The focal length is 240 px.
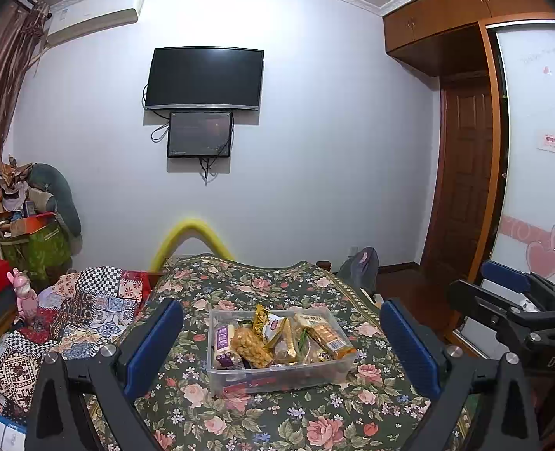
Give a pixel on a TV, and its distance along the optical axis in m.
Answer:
[204,78], 1.213 m

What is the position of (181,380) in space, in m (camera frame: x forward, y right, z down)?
(0.329, -0.171, 0.270)

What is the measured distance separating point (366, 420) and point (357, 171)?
170.5cm

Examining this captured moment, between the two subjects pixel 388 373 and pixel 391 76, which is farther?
pixel 391 76

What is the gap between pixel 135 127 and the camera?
1.235m

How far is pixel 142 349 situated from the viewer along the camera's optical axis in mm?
70

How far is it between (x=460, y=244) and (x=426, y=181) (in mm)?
705

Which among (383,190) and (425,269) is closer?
(383,190)

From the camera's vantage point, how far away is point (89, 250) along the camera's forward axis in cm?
133.0

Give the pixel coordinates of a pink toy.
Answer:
(24, 297)

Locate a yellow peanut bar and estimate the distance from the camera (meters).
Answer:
[249, 348], 0.341 meters

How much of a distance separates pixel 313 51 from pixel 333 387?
6.112 feet

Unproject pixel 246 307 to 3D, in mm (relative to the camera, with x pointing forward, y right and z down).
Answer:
(592, -82, 214)

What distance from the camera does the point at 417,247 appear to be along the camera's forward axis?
2173 mm

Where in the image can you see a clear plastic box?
[282, 381]

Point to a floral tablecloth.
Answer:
[267,439]

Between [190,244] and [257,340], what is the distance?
1.309 meters

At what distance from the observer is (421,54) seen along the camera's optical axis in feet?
4.332

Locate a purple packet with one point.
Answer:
[223,340]

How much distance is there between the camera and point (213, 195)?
1507 millimetres

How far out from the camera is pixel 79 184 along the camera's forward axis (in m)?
1.196

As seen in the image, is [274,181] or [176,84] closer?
[176,84]

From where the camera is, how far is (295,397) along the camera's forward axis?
1.074ft
